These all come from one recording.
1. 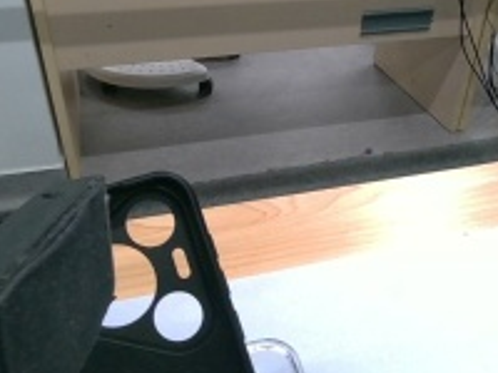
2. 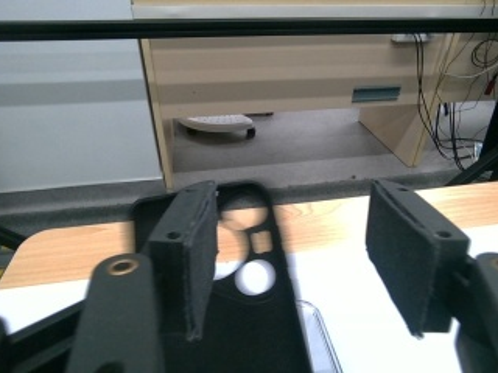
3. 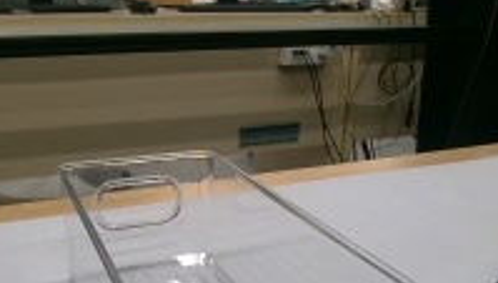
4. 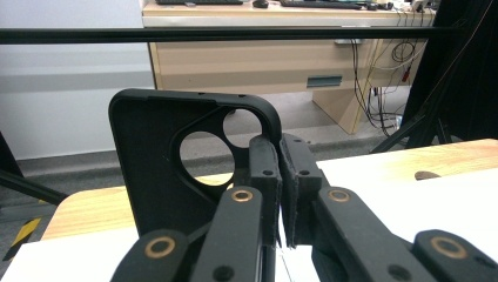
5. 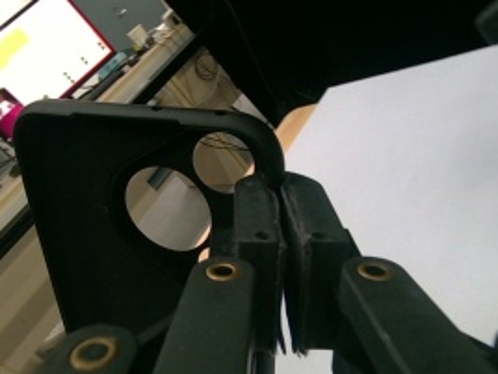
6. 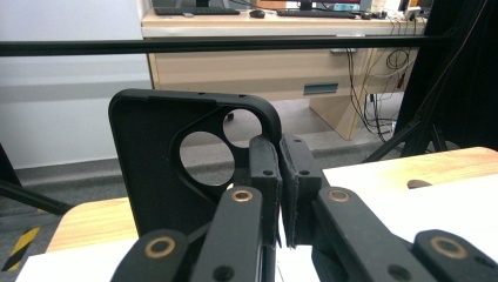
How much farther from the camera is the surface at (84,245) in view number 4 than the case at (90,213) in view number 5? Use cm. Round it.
14 cm
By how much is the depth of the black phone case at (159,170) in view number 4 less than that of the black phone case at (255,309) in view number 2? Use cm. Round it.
4 cm
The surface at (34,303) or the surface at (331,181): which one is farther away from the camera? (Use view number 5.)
the surface at (34,303)
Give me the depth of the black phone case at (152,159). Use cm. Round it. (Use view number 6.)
13 cm
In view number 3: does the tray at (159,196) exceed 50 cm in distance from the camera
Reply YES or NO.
NO
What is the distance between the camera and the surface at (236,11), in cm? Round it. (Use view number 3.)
184 cm
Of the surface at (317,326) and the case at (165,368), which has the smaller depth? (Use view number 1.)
the case at (165,368)
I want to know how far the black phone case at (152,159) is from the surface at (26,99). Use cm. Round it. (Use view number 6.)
135 cm
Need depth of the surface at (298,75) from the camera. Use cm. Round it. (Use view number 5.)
163 cm
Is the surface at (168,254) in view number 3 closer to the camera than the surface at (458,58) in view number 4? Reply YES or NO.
YES
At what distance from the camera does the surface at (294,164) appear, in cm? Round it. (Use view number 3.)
183 cm
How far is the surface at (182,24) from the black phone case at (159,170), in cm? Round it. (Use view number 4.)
111 cm
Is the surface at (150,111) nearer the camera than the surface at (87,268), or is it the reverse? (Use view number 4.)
the surface at (150,111)
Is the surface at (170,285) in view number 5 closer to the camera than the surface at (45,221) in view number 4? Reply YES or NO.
YES
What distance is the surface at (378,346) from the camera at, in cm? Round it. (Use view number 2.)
24 cm
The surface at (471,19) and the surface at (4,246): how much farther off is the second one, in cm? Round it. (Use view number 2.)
16 cm
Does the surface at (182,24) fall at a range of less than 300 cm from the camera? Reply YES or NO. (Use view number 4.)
YES
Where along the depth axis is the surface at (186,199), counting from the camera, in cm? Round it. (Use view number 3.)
34 cm
